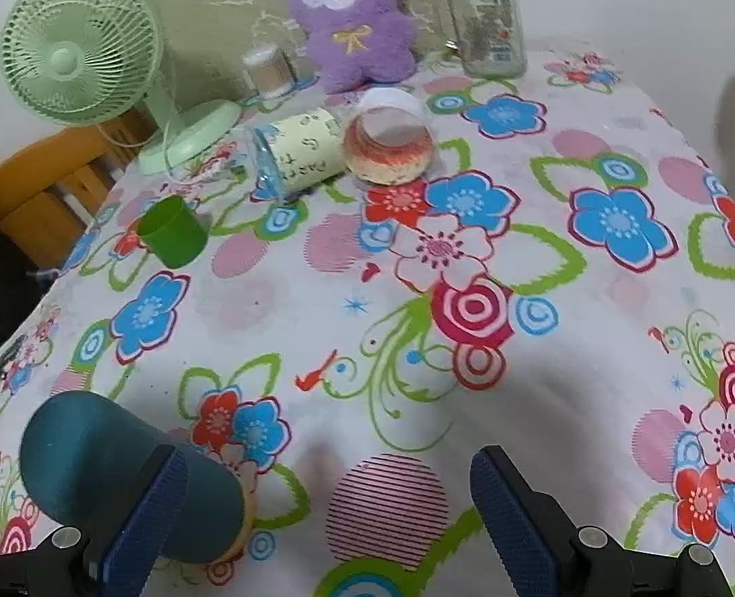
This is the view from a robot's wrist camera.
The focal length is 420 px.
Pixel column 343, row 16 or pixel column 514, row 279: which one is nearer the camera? Pixel column 514, row 279.
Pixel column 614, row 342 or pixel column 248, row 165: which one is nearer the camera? Pixel column 614, row 342.
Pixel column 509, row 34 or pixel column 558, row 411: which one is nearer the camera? Pixel column 558, row 411.
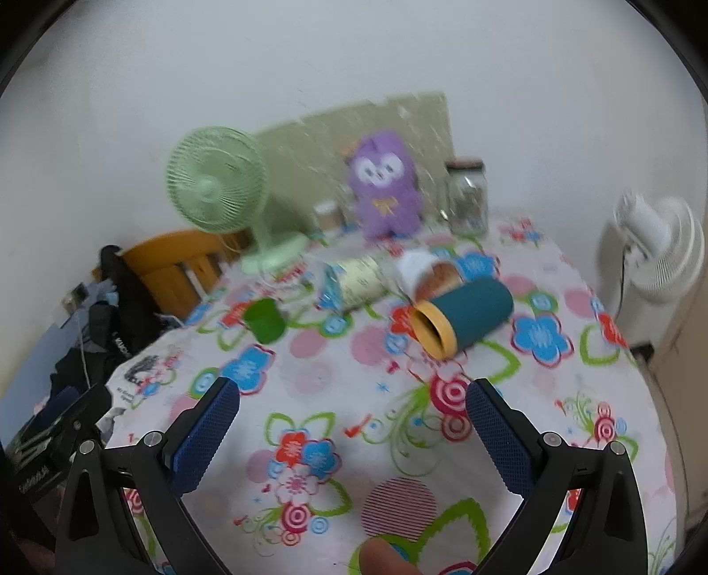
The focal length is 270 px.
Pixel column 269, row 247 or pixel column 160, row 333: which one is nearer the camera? Pixel column 269, row 247.
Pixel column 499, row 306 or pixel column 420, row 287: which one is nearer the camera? Pixel column 499, row 306.
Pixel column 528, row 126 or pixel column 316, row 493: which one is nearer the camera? Pixel column 316, row 493.
